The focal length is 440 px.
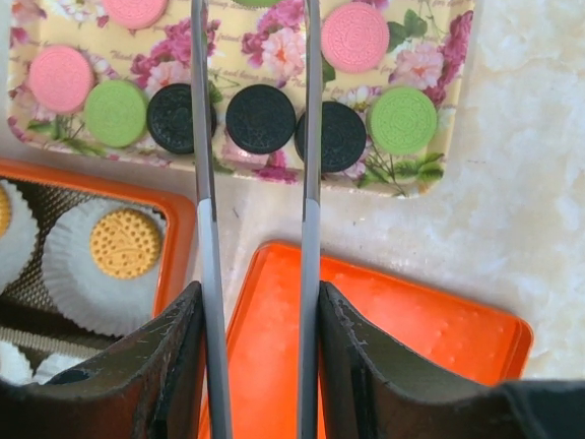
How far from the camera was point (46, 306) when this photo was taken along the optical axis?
0.990 ft

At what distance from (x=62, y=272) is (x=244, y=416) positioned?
168 mm

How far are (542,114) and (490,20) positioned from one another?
7.3cm

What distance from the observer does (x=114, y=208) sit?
11.79 inches

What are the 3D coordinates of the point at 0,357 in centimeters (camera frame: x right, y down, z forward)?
(-21.5, 10.1, 31.0)

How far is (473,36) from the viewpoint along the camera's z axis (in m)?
0.30

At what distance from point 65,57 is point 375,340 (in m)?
0.29

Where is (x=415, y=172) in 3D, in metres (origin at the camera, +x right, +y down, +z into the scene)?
(0.084, -0.032, 0.306)

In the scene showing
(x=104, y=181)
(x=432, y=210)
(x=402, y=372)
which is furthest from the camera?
(x=432, y=210)

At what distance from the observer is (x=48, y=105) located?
0.970 ft

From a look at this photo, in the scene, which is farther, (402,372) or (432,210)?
(432,210)

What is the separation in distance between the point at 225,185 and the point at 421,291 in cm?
15.8

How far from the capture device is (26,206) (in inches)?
11.57

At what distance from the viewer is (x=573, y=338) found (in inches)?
12.54

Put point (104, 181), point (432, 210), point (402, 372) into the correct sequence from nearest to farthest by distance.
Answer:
point (402, 372) → point (104, 181) → point (432, 210)

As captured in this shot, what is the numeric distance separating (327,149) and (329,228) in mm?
56

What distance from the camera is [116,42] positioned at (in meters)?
0.30

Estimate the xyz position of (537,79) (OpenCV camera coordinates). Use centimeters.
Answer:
(16.6, -9.5, 30.4)

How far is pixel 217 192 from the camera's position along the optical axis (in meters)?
0.31

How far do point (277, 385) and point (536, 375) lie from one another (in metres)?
0.19

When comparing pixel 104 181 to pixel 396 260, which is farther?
pixel 396 260

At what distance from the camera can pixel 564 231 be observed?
1.024 ft

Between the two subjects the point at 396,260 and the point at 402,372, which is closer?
the point at 402,372
